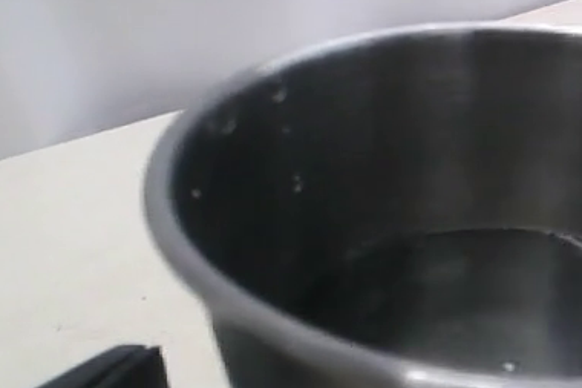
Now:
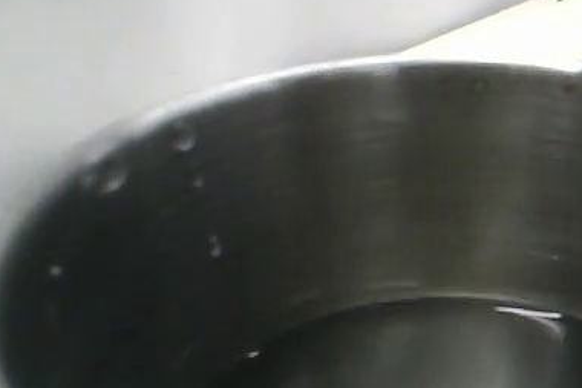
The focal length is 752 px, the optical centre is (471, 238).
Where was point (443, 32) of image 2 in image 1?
[527, 10]
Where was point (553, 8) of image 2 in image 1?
out of view
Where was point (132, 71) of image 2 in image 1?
[241, 14]
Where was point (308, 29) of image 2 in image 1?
out of view
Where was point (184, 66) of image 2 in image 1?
[287, 15]
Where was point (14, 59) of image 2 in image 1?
out of view
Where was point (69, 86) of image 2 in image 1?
[185, 21]
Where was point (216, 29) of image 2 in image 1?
out of view
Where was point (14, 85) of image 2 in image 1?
[139, 14]
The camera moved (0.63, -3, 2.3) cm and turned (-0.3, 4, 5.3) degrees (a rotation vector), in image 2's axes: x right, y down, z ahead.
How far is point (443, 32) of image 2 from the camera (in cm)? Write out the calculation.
In image 1: (527, 10)
Lens distortion: small
Without the rotation = (527, 10) rotated by (0.3, -4, -5.3) degrees = (453, 4)
Disparity in y = 4 - 32 = -28 px
Pixels from centre = 4 - 238 = -234 px
Depth = (focal length * move down - pixels from centre * move ahead) / disparity = (752 * (-3) - (-234) * 2.3) / (-28) = (-2256 - (-538.2)) / (-28) = -1717.8 / (-28) = 61.4 cm
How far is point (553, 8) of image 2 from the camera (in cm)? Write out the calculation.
In image 1: out of view, so can't triangulate
Estimated depth ~ 64.6 cm
